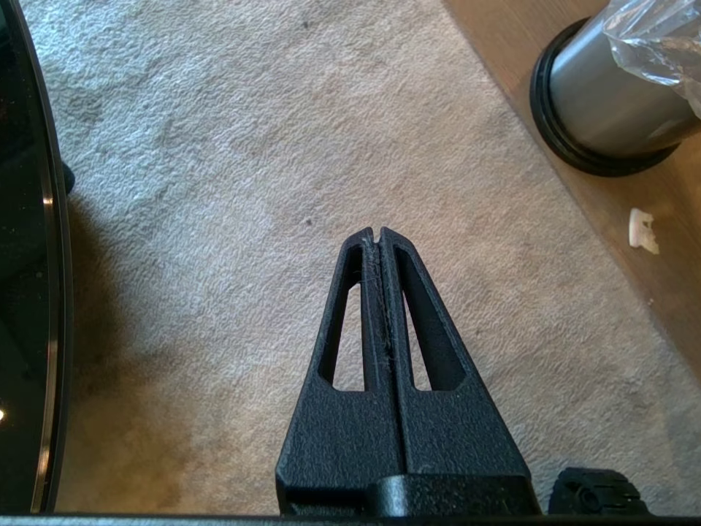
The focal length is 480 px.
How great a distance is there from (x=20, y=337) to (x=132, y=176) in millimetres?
494

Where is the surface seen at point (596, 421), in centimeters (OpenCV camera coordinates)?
(33.1, 21.5, 65.4)

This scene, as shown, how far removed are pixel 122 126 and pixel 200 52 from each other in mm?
149

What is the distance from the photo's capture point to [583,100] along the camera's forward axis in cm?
61.0

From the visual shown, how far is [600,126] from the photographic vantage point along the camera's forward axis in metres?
0.62

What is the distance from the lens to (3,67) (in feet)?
0.71

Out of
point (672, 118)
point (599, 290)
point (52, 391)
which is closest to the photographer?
point (52, 391)

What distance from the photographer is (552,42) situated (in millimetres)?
684

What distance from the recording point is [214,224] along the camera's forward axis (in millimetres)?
646

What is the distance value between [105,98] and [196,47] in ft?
0.47

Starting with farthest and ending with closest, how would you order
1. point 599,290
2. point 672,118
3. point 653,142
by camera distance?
1. point 599,290
2. point 653,142
3. point 672,118

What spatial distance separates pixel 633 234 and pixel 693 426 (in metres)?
0.27

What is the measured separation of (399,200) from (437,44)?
0.23 metres

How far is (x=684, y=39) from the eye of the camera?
37.3cm

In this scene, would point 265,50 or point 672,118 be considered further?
point 265,50

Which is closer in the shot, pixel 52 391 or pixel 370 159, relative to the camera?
pixel 52 391

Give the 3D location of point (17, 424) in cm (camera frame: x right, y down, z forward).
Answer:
(-14.2, 6.9, 19.7)

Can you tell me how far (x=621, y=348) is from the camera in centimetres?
66.6

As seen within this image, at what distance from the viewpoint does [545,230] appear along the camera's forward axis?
26.56 inches

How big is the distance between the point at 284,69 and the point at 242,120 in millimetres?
92

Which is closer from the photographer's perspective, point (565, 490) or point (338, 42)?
point (565, 490)

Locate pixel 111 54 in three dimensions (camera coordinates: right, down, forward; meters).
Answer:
(-0.333, -0.290, 0.659)

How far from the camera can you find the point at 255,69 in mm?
669
